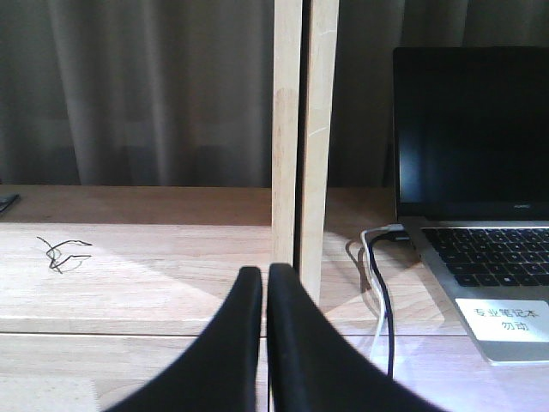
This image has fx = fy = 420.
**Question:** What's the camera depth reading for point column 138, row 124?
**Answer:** 701 mm

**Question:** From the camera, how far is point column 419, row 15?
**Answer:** 647 mm

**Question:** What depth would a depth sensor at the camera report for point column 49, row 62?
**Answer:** 666 mm

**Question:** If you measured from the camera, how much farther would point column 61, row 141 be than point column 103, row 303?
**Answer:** 308 mm

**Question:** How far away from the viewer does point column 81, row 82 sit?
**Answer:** 671 mm

